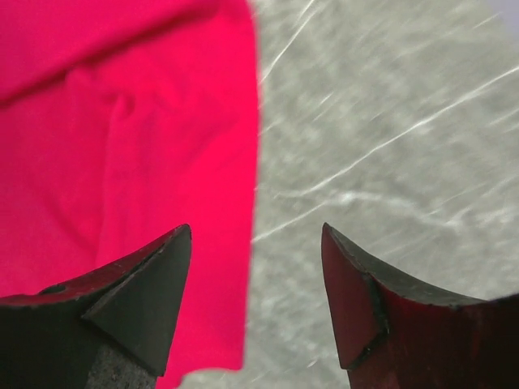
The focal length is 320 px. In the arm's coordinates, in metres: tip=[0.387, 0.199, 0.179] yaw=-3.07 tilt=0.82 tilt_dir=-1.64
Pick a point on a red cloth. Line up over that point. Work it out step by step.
Red cloth: pixel (128, 96)
Going straight down, the gripper lands at: (236, 200)
Gap right in the picture: about -0.100 m
Gap up in the picture: about 0.098 m
Picture right, in the arm's axes = (cos(yaw), sin(yaw)) = (cos(-3.07), sin(-3.07)) = (-0.997, -0.072)
Picture up, in the arm's axes = (-sin(yaw), cos(yaw)) = (0.072, -0.997)
Move = gap right * picture right + gap up * picture up = -0.100 * (-0.997, -0.072) + 0.098 * (0.072, -0.997) = (0.107, -0.091) m
Target = tip + move = (0.387, 0.199) + (0.107, -0.091) = (0.494, 0.108) m
Distance to move = sqrt(0.107^2 + (-0.091)^2) = 0.140 m
Lined up before moving (within 0.02 m)? 0.140 >= 0.02, so no
